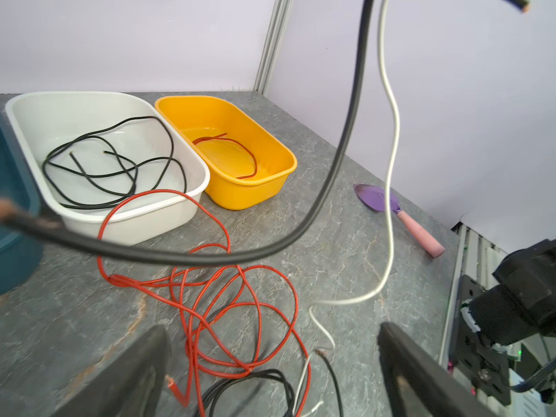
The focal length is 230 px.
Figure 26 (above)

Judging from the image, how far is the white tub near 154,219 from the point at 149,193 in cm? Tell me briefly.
~8.9 centimetres

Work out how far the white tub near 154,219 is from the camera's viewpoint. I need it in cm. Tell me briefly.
Estimated at 25.0 centimetres.

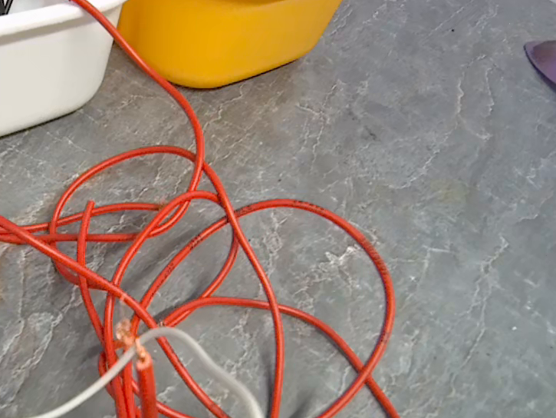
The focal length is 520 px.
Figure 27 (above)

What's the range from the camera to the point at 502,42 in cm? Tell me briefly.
I'd estimate 51.7 centimetres.

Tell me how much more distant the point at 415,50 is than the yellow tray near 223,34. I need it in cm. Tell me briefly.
16.3 centimetres.

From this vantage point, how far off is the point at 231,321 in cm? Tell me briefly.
The camera is 22.2 centimetres from the point at 231,321.

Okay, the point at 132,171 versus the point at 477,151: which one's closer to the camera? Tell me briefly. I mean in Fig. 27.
The point at 132,171 is closer to the camera.

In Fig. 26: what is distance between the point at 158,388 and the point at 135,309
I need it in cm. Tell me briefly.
Somewhere around 17.0 centimetres.

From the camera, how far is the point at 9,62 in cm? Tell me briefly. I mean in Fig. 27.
The camera is 19.9 centimetres from the point at 9,62.

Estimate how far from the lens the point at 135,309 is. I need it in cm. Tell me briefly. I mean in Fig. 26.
It's roughly 22.5 centimetres from the lens.

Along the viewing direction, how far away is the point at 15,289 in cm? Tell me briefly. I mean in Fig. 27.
That's 18.6 centimetres.

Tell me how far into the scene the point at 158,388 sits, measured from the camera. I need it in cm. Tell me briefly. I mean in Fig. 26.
The camera is 8.6 centimetres from the point at 158,388.

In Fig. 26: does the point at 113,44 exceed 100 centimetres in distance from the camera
No

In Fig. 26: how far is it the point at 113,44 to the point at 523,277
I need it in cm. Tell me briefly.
It's about 77.0 centimetres.

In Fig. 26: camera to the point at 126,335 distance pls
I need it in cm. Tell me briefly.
Approximately 20.9 centimetres.

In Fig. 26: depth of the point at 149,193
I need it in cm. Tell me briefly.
I'd say 32.1 centimetres.

